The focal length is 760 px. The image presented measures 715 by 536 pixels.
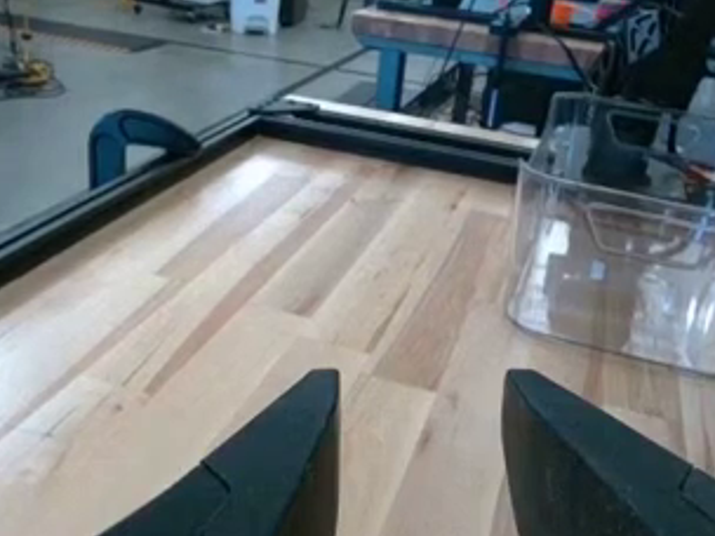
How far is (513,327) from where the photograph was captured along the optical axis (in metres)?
0.49

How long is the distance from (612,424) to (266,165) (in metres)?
0.66

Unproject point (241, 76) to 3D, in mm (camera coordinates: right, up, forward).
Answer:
(-637, 1048, 4179)

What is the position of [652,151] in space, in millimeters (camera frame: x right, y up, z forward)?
(246, 97, 633)

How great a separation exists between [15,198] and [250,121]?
2.18m

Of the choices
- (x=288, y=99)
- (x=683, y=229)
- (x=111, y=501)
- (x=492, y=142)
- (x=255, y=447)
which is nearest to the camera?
(x=255, y=447)

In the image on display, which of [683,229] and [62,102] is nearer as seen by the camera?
[683,229]

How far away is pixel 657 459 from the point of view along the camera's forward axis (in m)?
0.08

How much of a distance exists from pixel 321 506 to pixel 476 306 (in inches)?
17.29

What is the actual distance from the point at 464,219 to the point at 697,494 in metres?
0.59

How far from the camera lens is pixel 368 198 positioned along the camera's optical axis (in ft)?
2.21

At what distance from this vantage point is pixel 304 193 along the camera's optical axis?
0.67 metres

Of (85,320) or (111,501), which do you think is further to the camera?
(85,320)

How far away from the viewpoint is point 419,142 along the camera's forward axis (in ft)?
2.68

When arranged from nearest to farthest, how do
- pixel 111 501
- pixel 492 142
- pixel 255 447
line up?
pixel 255 447 → pixel 111 501 → pixel 492 142

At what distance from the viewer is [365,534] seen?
31.9 centimetres

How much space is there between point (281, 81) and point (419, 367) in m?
3.82

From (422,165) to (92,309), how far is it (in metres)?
0.40

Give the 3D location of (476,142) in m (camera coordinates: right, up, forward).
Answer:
(0.126, 0.133, 0.809)

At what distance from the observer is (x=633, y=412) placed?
1.373 feet

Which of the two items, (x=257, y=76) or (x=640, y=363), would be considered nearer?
(x=640, y=363)

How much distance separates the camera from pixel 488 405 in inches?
16.22

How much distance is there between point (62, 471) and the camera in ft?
1.10
